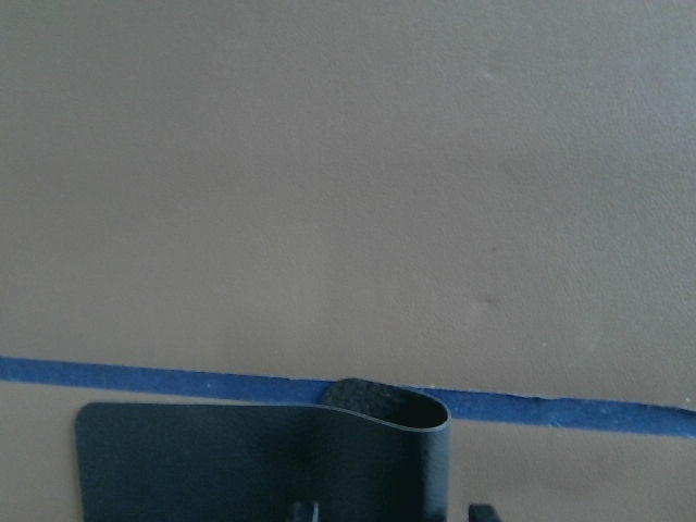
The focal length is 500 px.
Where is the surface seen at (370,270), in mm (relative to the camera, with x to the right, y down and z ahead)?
(7, 4, 174)

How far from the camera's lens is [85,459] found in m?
0.199

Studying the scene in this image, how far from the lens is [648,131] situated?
15.3cm

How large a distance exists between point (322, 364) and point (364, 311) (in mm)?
25

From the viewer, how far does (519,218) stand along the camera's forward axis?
0.533ft

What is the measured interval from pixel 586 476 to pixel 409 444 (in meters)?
0.061

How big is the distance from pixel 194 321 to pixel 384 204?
0.083m

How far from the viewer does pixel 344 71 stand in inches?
6.75

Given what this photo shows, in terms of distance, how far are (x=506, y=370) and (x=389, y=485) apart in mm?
53

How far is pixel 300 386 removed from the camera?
181mm

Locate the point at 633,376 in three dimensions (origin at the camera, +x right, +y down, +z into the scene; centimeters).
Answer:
(8.9, 3.7, 15.8)

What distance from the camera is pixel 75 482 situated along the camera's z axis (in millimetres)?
204

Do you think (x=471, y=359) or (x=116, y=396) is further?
(x=116, y=396)

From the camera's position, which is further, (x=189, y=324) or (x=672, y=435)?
(x=189, y=324)

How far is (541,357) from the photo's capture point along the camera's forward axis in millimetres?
163

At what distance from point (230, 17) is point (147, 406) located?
146 mm

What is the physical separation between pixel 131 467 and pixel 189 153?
0.122 meters

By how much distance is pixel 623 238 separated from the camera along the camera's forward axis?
15.6cm

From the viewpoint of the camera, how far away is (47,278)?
0.201 meters

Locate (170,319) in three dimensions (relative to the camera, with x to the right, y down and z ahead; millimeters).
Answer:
(-68, 23, 190)

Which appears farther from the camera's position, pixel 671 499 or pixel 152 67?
pixel 152 67
